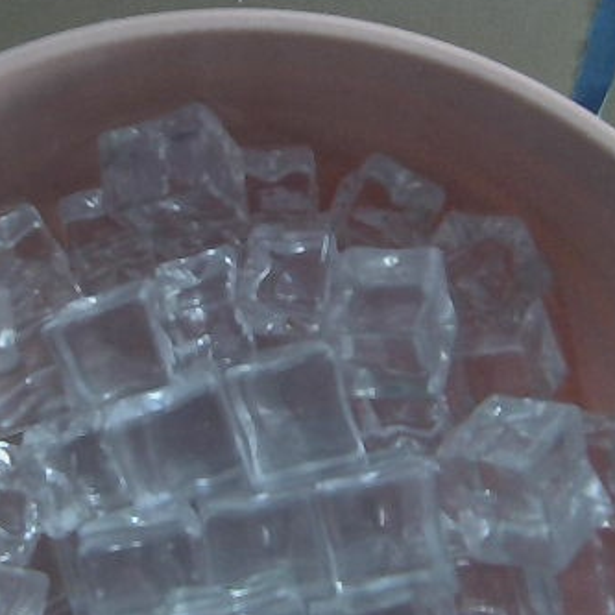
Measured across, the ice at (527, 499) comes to 0.027 m.
